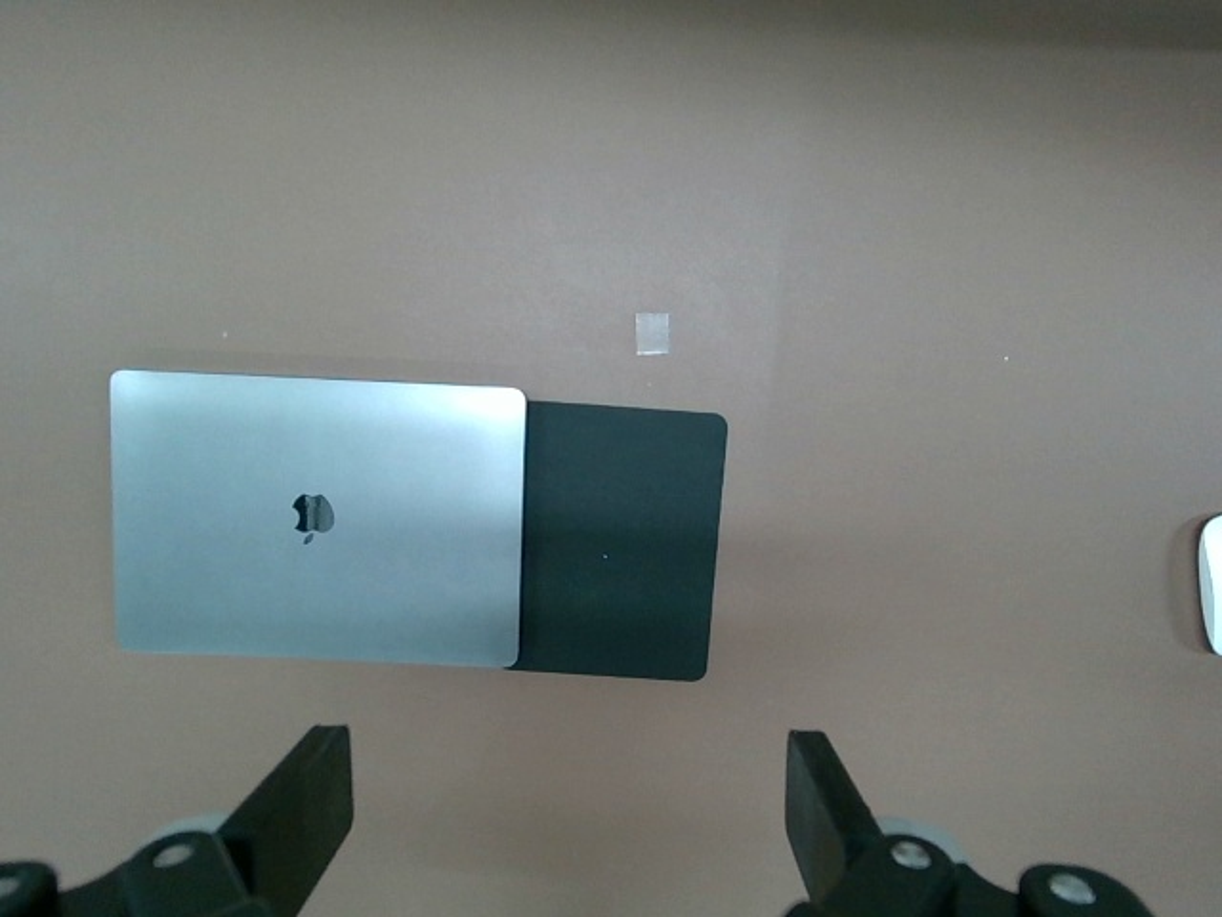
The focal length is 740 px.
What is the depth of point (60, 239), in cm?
53.2
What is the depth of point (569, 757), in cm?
57.9
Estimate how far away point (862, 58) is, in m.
0.52
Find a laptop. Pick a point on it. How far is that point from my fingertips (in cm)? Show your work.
Where the fingertips would meet: at (570, 746), depth ≈ 16.4 cm
Laptop: at (302, 516), depth ≈ 54.0 cm
Ahead = object depth − fingertip depth = 54.0 − 16.4 = 37.6 cm
Right of the fingertips ≈ -22.0 cm
Down from the fingertips ≈ -2.6 cm
Straight-line distance = √(ahead² + right² + down²) = √(37.6² + (-22.0)² + (-2.6)²) = 43.6 cm
